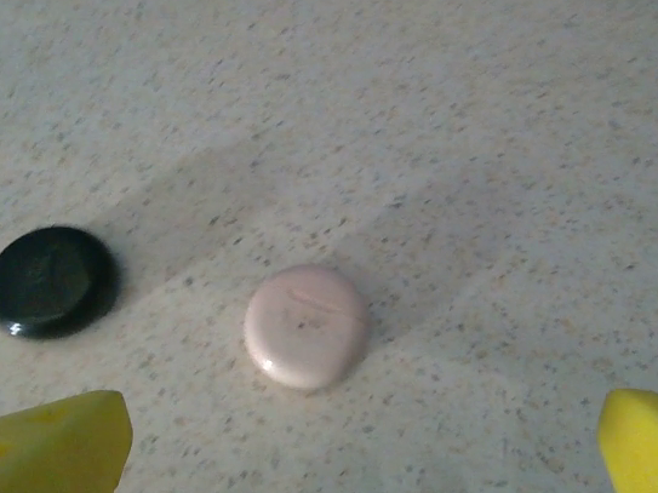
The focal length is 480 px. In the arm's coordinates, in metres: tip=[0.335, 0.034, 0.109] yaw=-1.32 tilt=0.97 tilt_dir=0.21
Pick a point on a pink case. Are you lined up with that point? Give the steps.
Pink case: at (307, 325)
Where the gripper would land if lowered vertically: (348, 456)
Error right in the image ≈ -0.016 m
Error up in the image ≈ 0.044 m
Image right, in the arm's axes = (cos(yaw), sin(yaw)) = (cos(-1.32), sin(-1.32)) = (0.248, -0.969)
Image up, in the arm's axes = (-sin(yaw), cos(yaw)) = (0.969, 0.248)
Move = error right * image right + error up * image up = -0.016 * (0.248, -0.969) + 0.044 * (0.969, 0.248) = (0.039, 0.026) m
New position = tip + move = (0.335, 0.034) + (0.039, 0.026) = (0.374, 0.060) m
Length of the move = sqrt(0.039^2 + 0.026^2) = 0.047 m
Lined up (within 0.02 m)? 0.047 >= 0.02, so no
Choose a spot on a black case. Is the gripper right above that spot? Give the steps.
Black case: at (51, 281)
Where the gripper would land if lowered vertically: (348, 456)
Error right in the image ≈ -0.121 m
Error up in the image ≈ 0.064 m
Image right, in the arm's axes = (cos(yaw), sin(yaw)) = (cos(-1.32), sin(-1.32)) = (0.248, -0.969)
Image up, in the arm's axes = (-sin(yaw), cos(yaw)) = (0.969, 0.248)
Move = error right * image right + error up * image up = -0.121 * (0.248, -0.969) + 0.064 * (0.969, 0.248) = (0.032, 0.133) m
New position = tip + move = (0.335, 0.034) + (0.032, 0.133) = (0.367, 0.167) m
Length of the move = sqrt(0.032^2 + 0.133^2) = 0.137 m
Lined up (within 0.02 m)? 0.137 >= 0.02, so no
